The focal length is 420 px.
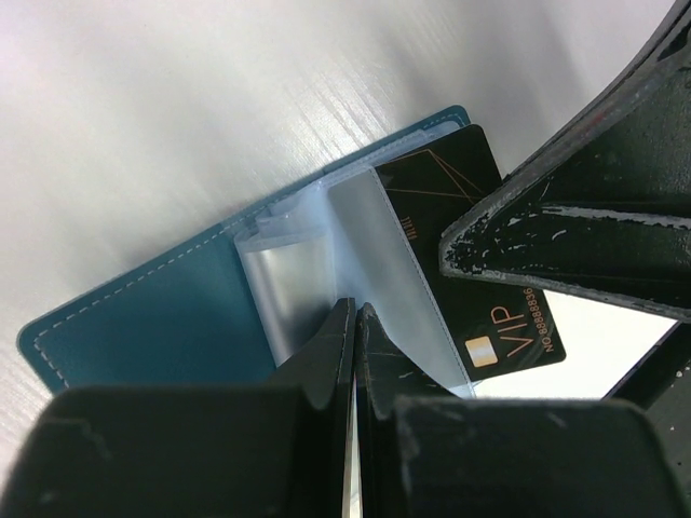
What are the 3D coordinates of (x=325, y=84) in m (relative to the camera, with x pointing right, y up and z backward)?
(-0.009, 0.060, -0.144)

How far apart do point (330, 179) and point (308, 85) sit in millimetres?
32

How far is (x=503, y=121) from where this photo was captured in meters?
0.164

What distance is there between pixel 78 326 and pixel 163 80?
0.268 feet

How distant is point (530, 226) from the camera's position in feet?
0.393

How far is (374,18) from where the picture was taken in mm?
146

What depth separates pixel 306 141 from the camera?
0.473 ft

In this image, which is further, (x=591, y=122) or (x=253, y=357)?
(x=253, y=357)

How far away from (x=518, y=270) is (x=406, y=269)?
0.132 feet

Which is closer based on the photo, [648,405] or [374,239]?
[374,239]

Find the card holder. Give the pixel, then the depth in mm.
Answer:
(162,314), 136 mm

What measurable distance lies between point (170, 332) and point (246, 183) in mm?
55

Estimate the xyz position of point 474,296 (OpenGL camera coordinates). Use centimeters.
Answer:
(4.2, -1.3, -14.4)

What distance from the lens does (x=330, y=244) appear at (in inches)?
5.84

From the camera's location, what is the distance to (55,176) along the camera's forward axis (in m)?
0.125

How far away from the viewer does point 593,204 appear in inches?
4.33

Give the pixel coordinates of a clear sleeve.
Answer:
[378, 270]

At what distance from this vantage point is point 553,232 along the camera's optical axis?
0.118 metres

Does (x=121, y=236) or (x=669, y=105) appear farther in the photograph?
(x=121, y=236)
